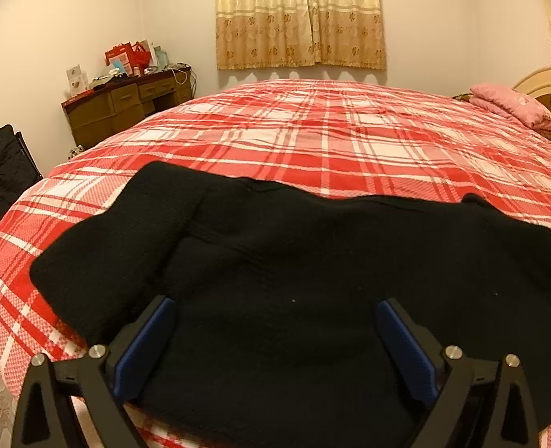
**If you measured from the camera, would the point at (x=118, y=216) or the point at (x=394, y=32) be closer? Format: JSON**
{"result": "point at (x=118, y=216)"}

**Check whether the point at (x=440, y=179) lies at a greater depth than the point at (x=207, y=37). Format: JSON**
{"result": false}

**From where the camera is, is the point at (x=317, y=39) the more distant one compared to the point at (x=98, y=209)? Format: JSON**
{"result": true}

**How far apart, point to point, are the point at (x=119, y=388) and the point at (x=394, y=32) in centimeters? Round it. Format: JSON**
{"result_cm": 261}

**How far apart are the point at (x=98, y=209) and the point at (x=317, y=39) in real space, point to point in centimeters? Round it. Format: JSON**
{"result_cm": 224}

